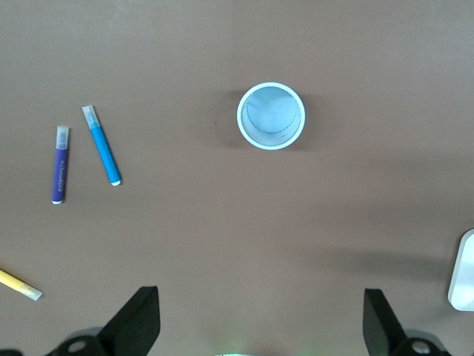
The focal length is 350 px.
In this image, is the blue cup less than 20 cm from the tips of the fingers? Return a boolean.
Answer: false
